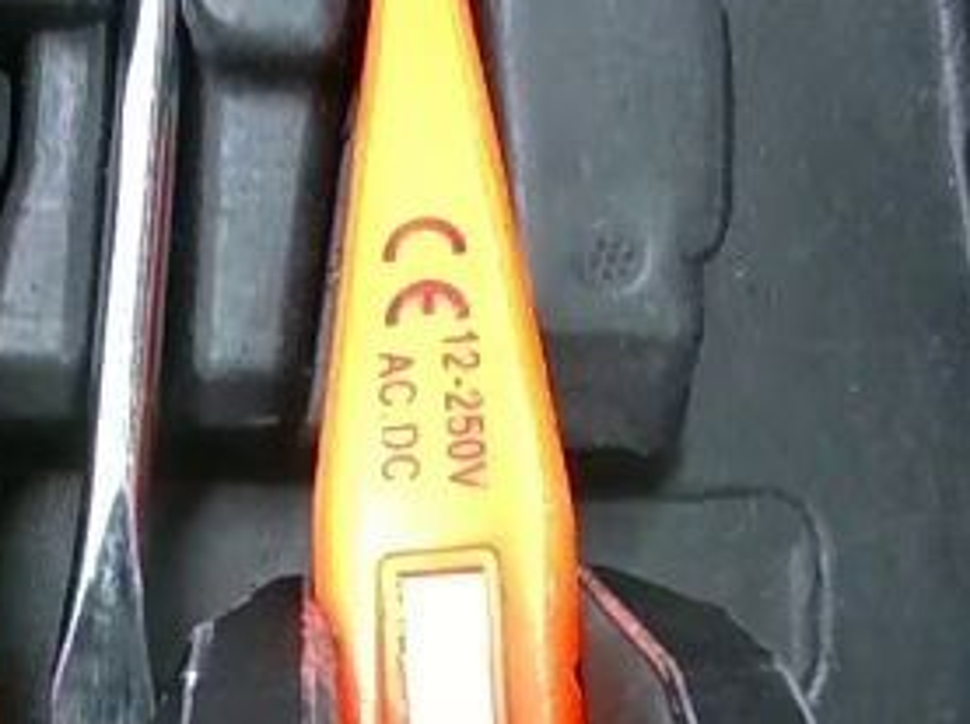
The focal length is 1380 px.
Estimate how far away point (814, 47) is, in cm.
12.6
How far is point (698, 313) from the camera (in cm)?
10.8
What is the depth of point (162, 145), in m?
0.10
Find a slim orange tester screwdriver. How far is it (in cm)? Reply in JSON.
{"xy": [435, 362], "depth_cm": 9.4}
